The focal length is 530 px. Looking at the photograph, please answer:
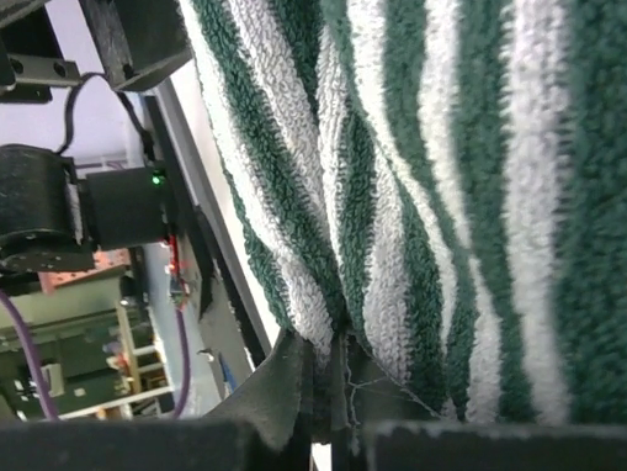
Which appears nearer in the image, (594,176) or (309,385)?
(594,176)

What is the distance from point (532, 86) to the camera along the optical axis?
6.5cm

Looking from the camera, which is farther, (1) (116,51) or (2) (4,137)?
(2) (4,137)

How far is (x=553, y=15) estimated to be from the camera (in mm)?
62

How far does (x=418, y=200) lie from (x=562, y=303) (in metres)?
0.030

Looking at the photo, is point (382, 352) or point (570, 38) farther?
point (382, 352)

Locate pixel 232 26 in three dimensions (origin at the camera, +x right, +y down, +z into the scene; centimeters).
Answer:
(-1.7, -4.3, 11.3)

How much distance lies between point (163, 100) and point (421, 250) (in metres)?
0.357

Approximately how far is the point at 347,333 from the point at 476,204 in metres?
0.053

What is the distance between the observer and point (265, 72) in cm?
11.4

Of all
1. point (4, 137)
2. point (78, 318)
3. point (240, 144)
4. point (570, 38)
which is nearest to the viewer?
point (570, 38)

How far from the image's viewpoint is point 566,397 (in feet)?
0.244

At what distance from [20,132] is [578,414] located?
0.755 m

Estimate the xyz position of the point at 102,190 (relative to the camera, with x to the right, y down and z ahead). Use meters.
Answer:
(-0.159, -0.034, 0.409)

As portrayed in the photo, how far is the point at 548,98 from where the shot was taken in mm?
64

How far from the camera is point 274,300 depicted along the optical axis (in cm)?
12.8

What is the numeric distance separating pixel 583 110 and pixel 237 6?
75mm

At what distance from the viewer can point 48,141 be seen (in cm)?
71.2

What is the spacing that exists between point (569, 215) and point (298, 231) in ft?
0.217

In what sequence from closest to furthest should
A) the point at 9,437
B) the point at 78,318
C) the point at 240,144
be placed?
the point at 9,437, the point at 240,144, the point at 78,318

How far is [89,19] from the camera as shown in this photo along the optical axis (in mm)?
221

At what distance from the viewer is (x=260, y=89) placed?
0.379ft

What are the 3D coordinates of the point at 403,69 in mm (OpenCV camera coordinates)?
(14, -25, 82)
